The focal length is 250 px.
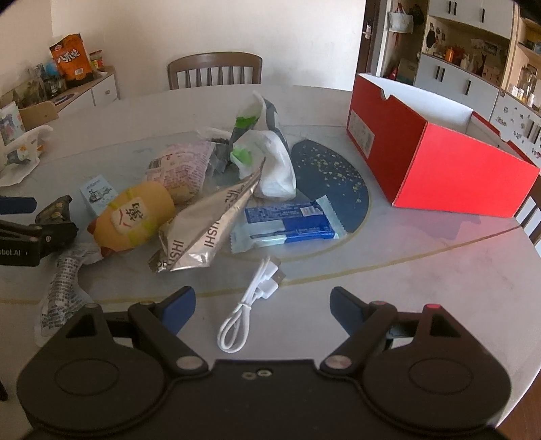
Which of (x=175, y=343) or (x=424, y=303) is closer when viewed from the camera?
(x=175, y=343)

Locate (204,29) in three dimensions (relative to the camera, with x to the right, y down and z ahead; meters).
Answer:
(-0.287, -0.954, 0.884)

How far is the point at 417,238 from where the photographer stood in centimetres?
23.1

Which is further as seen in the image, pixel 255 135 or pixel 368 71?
pixel 368 71

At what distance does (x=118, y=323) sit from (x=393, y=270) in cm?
21.0

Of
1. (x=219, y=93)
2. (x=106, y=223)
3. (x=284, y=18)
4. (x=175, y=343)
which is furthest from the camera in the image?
(x=284, y=18)

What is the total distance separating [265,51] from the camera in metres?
1.03

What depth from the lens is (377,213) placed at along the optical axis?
25.5 centimetres

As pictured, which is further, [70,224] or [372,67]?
[372,67]

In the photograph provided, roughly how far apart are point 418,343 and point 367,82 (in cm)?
35.9

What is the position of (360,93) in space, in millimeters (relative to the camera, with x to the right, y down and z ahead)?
(146, -209, 323)

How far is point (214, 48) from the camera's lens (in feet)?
3.18

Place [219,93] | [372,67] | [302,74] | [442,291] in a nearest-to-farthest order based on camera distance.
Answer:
1. [442,291]
2. [219,93]
3. [302,74]
4. [372,67]

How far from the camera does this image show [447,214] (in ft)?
0.86

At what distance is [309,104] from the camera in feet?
1.62

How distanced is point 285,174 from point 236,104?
1.084ft

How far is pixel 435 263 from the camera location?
209 mm

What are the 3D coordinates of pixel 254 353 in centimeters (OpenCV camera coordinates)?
(-0.7, 8.0, 15.2)

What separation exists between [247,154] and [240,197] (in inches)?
3.56

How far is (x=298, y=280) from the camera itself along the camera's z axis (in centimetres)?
19.4

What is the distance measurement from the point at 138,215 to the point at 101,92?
3.454 ft

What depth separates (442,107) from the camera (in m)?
0.34

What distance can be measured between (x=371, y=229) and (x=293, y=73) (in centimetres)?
122.3
